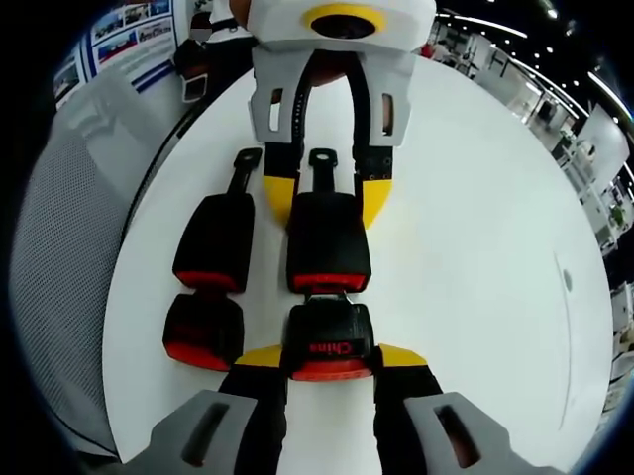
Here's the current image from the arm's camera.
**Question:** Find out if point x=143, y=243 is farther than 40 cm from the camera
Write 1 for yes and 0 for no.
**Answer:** 0

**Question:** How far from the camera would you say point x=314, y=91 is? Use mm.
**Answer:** 314

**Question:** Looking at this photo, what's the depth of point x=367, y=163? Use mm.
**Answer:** 133

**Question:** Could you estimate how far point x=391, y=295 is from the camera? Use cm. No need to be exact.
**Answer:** 15

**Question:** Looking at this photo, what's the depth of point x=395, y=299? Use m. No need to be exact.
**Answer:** 0.15

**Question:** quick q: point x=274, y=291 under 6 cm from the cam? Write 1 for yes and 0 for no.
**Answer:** 0

